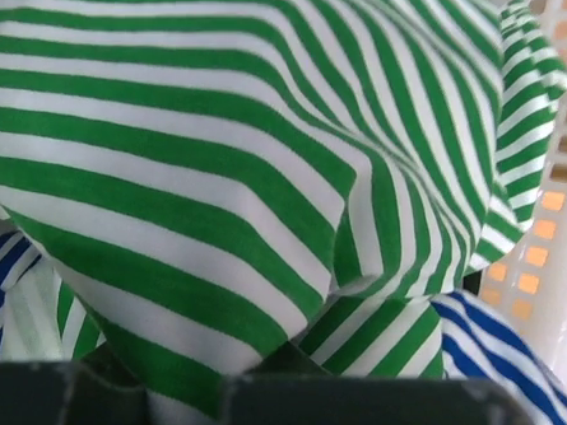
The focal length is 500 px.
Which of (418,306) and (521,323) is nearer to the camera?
(418,306)

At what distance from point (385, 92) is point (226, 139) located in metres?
0.046

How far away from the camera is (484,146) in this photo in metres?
0.132

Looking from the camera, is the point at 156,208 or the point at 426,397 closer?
the point at 426,397

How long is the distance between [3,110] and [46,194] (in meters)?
0.021

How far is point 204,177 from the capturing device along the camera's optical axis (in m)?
0.086

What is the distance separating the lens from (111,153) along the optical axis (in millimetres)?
88

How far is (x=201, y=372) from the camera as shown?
78mm

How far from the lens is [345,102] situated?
11.0 centimetres

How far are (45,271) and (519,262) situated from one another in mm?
165

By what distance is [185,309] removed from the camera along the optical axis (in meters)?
0.081

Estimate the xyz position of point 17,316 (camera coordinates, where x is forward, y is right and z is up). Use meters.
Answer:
(0.136, -0.076, -0.030)

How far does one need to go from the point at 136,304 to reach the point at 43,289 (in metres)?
0.070

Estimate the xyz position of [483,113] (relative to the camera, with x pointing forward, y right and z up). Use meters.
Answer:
(0.131, 0.050, 0.025)

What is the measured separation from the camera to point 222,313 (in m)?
0.081

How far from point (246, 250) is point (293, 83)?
1.48 inches

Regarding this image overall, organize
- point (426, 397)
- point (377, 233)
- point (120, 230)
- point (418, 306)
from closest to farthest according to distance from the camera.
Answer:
point (426, 397), point (120, 230), point (377, 233), point (418, 306)

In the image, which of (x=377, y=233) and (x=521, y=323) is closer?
(x=377, y=233)

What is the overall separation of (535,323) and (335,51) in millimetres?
131

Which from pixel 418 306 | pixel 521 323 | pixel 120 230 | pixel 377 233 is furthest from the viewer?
pixel 521 323

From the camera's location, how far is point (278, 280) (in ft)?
0.285

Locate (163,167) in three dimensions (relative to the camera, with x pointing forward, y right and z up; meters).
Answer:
(0.087, -0.021, 0.008)

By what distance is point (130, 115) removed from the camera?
0.091 metres
